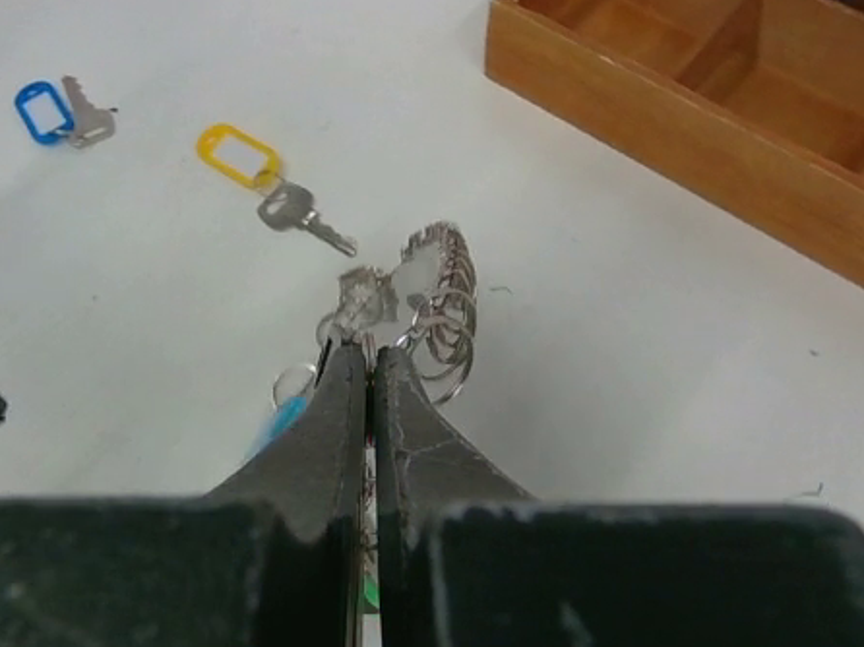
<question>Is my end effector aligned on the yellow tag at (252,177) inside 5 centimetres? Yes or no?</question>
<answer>No.</answer>
